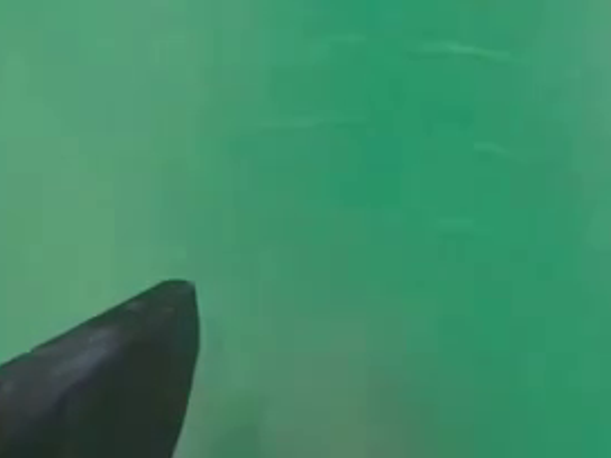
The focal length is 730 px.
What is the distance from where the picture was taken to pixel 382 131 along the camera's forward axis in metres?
0.172

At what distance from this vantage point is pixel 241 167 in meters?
0.170

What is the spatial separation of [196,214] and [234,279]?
0.75 inches

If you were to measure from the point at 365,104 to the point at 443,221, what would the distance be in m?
0.038

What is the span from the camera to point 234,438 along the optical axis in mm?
138

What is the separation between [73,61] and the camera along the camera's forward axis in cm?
19.1

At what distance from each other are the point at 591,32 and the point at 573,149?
0.040 meters

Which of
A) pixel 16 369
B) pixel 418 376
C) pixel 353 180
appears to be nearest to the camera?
pixel 16 369

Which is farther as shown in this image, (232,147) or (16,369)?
(232,147)

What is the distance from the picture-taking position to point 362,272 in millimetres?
153

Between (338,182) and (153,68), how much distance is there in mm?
59

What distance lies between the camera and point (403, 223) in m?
0.158

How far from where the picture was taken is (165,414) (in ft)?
0.320

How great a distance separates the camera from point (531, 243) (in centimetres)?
15.3

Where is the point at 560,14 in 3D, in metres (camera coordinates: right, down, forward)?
(0.069, -0.058, 0.187)

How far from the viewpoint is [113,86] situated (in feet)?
0.608

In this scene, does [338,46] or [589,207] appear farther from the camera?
[338,46]

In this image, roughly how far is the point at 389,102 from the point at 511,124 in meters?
0.030

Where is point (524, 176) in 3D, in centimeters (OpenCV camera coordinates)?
(5.0, -1.2, 16.2)

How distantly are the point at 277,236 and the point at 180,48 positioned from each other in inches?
2.50

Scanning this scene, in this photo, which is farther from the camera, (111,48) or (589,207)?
(111,48)

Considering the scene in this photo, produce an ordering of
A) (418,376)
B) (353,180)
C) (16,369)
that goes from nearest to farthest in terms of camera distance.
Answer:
(16,369) → (418,376) → (353,180)

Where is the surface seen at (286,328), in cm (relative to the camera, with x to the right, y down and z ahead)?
(-0.3, 2.0, 14.8)
